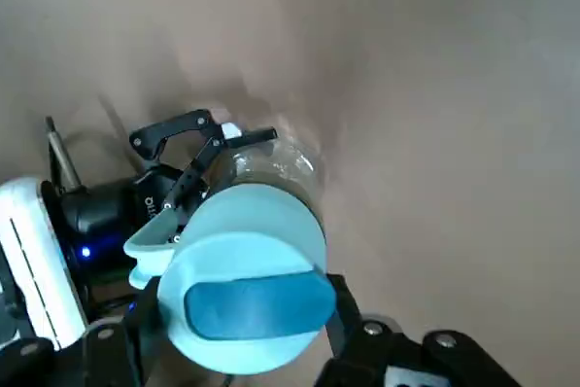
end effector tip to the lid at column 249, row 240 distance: 0.043 meters
